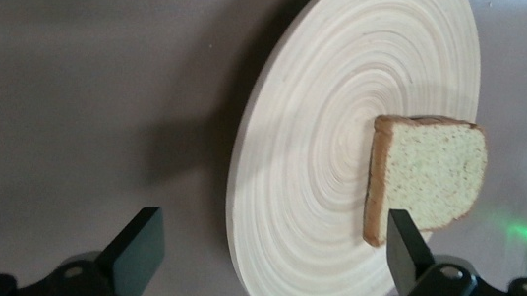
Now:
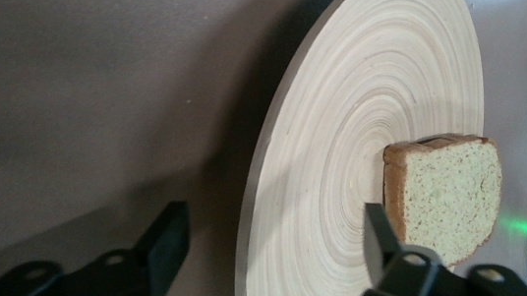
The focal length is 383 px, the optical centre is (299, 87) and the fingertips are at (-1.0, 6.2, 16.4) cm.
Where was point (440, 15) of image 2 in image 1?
[441, 5]
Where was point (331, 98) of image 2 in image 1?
[327, 63]
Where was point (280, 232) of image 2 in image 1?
[269, 167]
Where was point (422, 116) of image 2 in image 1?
[417, 95]
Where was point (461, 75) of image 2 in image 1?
[459, 64]
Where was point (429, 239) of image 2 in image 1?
[406, 202]
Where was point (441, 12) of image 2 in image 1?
[442, 3]
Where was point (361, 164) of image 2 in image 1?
[352, 126]
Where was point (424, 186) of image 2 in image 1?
[407, 155]
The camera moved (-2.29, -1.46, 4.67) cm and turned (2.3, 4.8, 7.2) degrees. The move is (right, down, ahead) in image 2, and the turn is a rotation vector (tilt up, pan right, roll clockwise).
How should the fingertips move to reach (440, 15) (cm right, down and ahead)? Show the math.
In image 1: (441, 5)
Lens distortion: small
Corrected for the turn = (441, 5) rotated by (-2.3, -4.8, -7.2) degrees = (395, 8)
Parallax in x = 395 - 440 = -45 px
Pixels from centre = 395 - 299 = 96 px
Depth = (focal length · move right - pixels from centre · move ahead) / parallax = (383 · (-2.29) - 96 · 4.67) / (-45) = (-877.07 - 448.32) / (-45) = -1325.39 / (-45) = 29.5 cm
Right of the camera = (x - centre x) · depth / focal length = (440 - 299) · 29.5 / 383 = 10.9 cm
Down from the camera = (y - centre y) · depth / focal length = (15 - 87) · 29.5 / 383 = -5.5 cm
Offset = (right, down, depth) - fingertips = (10.9, -5.5, 29.5) - (-1.0, 6.2, 16.4) = (11.9, -11.7, 13.1) cm
Between the fingers? no
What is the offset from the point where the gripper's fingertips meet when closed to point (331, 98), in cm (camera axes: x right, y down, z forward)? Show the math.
In image 1: (327, 63)
Lens distortion: small
Corrected for the turn = (327, 63) rotated by (-2.3, -4.8, -7.2) degrees = (293, 77)
Parallax in x = 293 - 331 = -38 px
Pixels from centre = 293 - 299 = -6 px
Depth = (focal length · move right - pixels from centre · move ahead) / parallax = (383 · (-2.29) - (-6) · 4.67) / (-38) = (-877.07 - (-28.02)) / (-38) = -849.05 / (-38) = 22.3 cm
Right of the camera = (x - centre x) · depth / focal length = (331 - 299) · 22.3 / 383 = 1.9 cm
Down from the camera = (y - centre y) · depth / focal length = (98 - 87) · 22.3 / 383 = 0.6 cm
Offset = (right, down, depth) - fingertips = (1.9, 0.6, 22.3) - (-1.0, 6.2, 16.4) = (2.9, -5.6, 5.9) cm
Between the fingers? no
